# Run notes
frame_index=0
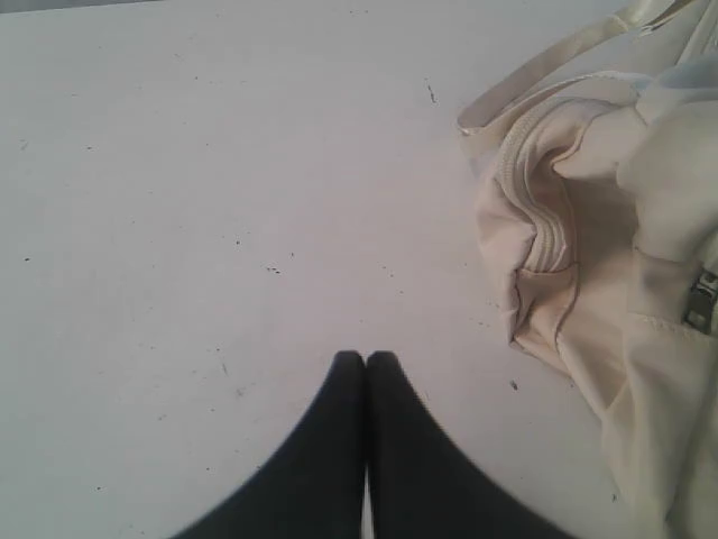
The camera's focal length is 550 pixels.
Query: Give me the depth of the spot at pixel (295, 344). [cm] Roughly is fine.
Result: 27 centimeters
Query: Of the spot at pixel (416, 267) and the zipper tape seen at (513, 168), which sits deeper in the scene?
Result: the spot at pixel (416, 267)
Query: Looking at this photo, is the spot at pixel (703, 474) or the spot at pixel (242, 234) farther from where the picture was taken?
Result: the spot at pixel (242, 234)
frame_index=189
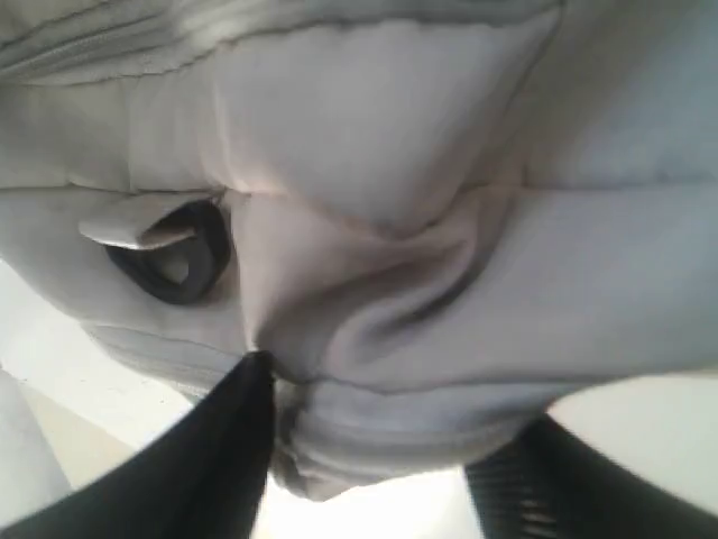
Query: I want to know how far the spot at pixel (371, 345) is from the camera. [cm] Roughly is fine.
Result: 10 centimeters
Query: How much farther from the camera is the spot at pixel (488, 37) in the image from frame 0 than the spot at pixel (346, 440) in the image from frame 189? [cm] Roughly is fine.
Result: 41 centimeters
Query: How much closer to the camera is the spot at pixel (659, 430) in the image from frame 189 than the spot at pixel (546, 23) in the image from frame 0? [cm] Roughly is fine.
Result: 25 centimeters
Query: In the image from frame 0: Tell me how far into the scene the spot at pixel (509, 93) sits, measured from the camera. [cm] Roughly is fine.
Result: 43 centimeters
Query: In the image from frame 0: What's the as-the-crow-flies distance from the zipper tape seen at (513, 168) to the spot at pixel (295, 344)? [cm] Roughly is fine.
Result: 13 centimeters
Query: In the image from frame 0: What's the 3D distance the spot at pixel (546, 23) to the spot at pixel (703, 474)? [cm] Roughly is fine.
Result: 44 centimeters
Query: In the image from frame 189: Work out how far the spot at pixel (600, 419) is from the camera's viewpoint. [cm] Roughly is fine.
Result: 29 centimeters
